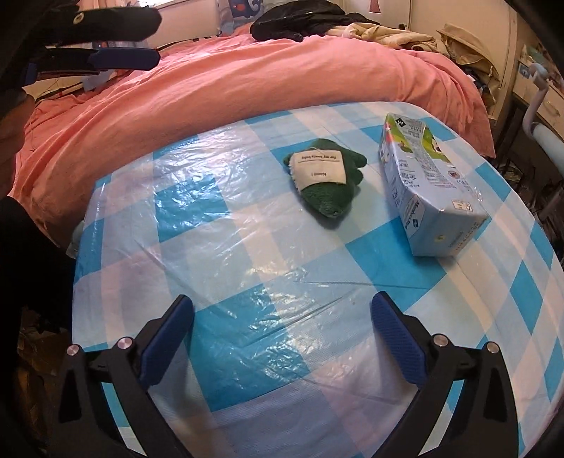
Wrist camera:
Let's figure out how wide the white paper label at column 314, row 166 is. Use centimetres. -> Approximately 3.6 centimetres.
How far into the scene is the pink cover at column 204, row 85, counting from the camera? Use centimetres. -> Approximately 21.0 centimetres.
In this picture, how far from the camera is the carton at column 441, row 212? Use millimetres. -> Approximately 90 millimetres.
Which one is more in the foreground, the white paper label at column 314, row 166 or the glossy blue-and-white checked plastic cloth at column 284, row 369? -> The glossy blue-and-white checked plastic cloth.
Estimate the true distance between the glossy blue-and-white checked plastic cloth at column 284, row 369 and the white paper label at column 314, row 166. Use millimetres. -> Approximately 123 millimetres.
